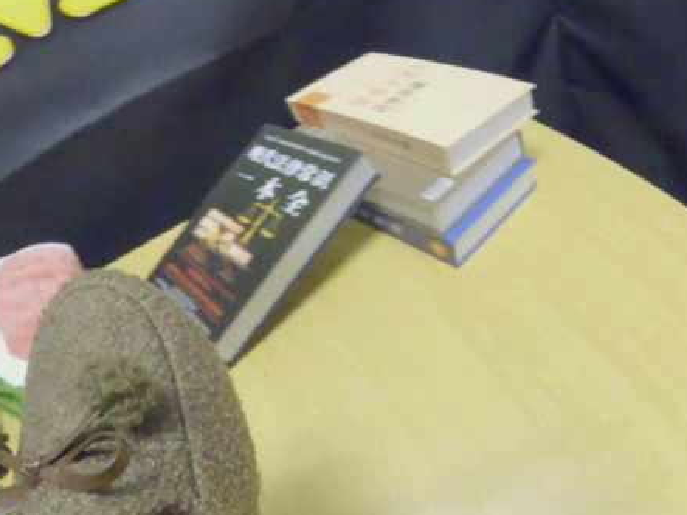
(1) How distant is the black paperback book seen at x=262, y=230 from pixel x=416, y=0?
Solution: 0.61 metres
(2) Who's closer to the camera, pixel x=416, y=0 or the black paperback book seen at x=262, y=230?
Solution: The black paperback book seen at x=262, y=230
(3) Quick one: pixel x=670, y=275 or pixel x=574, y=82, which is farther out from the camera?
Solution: Pixel x=574, y=82
